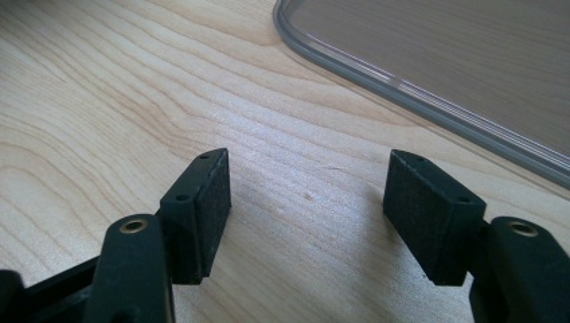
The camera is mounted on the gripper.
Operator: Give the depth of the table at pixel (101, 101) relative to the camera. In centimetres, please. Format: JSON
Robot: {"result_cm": 13.0}
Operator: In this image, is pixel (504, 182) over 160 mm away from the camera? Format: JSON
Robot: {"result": false}
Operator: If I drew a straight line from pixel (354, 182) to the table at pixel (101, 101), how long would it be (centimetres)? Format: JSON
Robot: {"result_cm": 11.6}
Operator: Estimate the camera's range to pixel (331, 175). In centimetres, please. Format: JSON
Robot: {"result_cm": 11.3}
